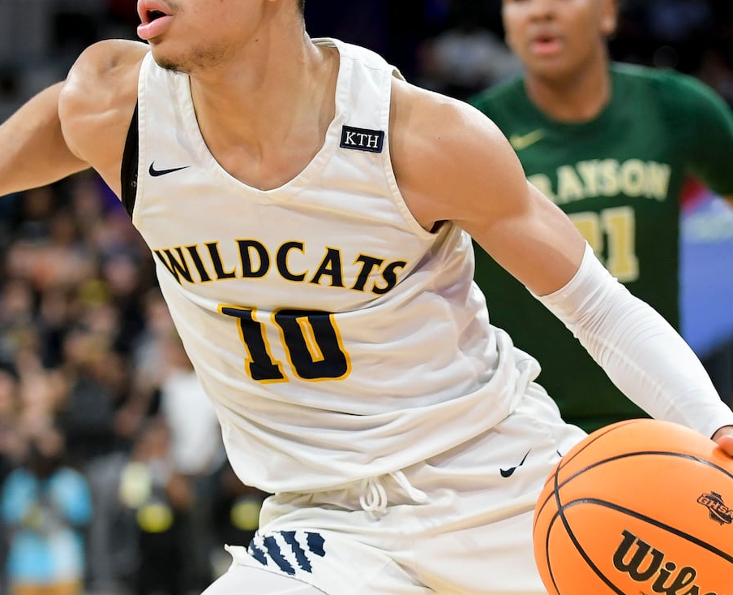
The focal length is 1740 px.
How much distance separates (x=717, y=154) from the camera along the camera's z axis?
506 cm

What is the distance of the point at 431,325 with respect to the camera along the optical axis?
12.6 ft

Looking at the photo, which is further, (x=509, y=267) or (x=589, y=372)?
(x=589, y=372)

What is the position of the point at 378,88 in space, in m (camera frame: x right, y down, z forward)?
(0.03, -0.45, 3.74)

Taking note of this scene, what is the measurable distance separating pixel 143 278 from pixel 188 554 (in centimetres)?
367

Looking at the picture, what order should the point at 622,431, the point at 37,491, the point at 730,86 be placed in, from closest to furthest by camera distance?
the point at 622,431 → the point at 37,491 → the point at 730,86

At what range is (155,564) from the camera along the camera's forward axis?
518 inches

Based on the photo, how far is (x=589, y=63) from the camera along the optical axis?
16.7 feet

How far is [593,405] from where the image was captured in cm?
481

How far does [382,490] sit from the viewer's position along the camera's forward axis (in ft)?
12.4

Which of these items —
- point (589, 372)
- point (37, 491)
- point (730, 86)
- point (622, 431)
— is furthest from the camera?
point (730, 86)

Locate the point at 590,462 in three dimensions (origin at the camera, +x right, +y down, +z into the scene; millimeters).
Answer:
(458, 336, 3573)

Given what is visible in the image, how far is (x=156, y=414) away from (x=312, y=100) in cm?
1030

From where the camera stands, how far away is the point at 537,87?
16.8ft

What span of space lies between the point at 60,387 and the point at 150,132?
10541 millimetres

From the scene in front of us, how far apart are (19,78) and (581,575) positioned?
16.7 metres

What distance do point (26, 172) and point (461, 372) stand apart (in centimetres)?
109

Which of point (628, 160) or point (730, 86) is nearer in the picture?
point (628, 160)

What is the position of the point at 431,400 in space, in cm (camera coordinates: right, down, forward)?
(14, 23, 384)

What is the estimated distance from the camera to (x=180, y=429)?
1392 centimetres

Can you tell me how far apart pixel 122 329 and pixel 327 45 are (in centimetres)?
1158

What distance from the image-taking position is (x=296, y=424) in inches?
151
